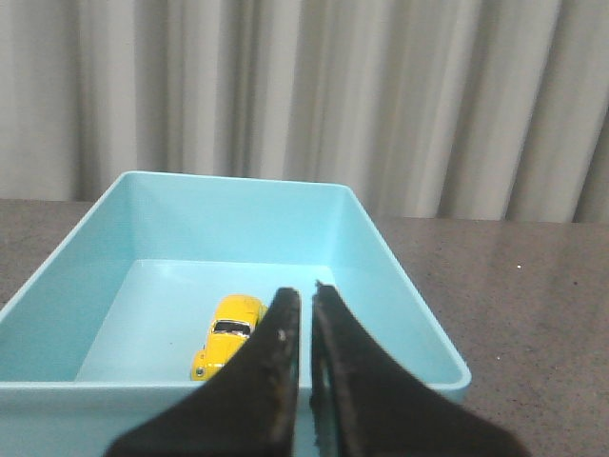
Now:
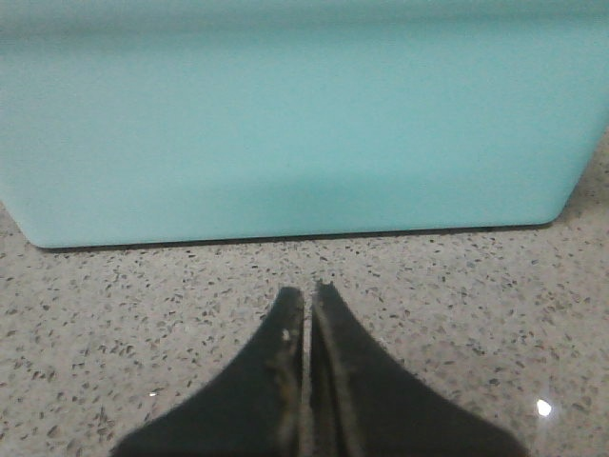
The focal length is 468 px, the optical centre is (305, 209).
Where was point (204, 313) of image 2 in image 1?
out of view
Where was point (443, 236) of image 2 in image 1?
out of view
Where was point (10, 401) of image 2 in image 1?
out of view
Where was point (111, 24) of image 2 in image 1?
[113, 409]
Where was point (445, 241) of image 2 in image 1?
out of view
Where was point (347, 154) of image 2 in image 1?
out of view
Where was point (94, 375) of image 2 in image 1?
out of view
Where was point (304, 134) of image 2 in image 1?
out of view
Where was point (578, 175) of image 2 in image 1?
out of view
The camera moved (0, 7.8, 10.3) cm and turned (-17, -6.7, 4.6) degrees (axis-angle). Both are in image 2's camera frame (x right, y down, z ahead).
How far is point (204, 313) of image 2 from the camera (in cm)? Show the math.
In image 1: out of view, so can't triangulate
Estimated depth: about 16.5 cm
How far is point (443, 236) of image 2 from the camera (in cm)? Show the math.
In image 1: out of view, so can't triangulate
Estimated depth: about 19.4 cm
